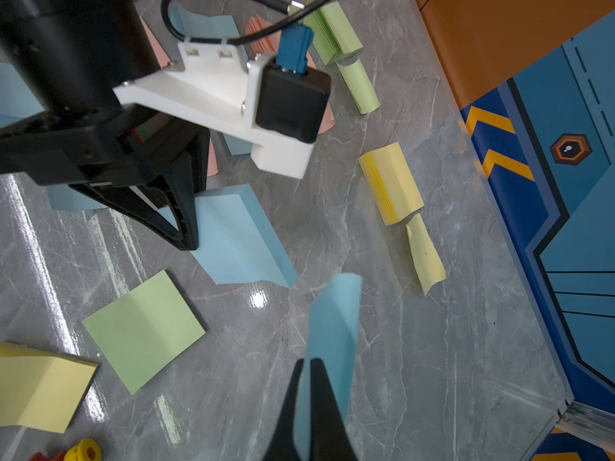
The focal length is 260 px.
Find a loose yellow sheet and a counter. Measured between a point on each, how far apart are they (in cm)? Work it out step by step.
Loose yellow sheet: at (423, 255), depth ≈ 39.7 cm
Counter: at (428, 359), depth ≈ 37.6 cm
Gap in the image plane ≈ 13.9 cm
Depth gap = 39.7 - 37.6 = 2.1 cm
Distance = sqrt(gap in the image plane^2 + depth gap^2) = sqrt(13.9^2 + 2.1^2) = 14.1 cm
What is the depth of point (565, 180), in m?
0.41
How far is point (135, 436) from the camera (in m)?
0.25
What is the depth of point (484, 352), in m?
0.41
